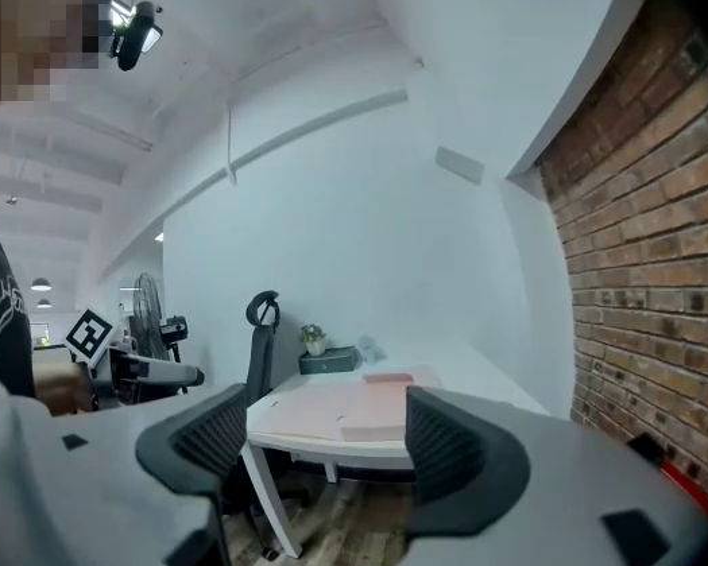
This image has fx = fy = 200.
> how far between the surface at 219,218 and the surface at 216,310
647 mm
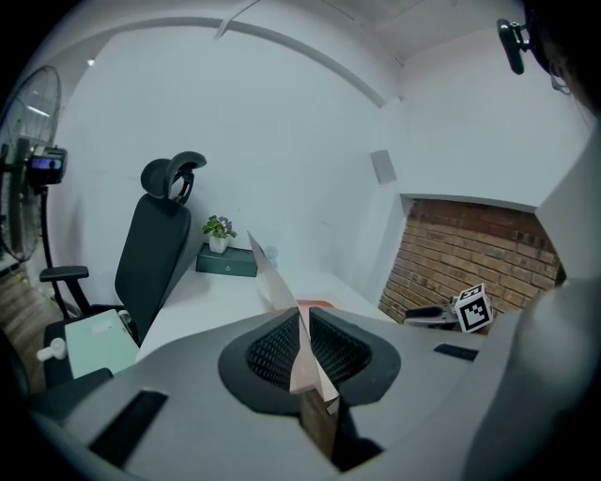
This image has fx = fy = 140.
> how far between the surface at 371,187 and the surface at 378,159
198 mm
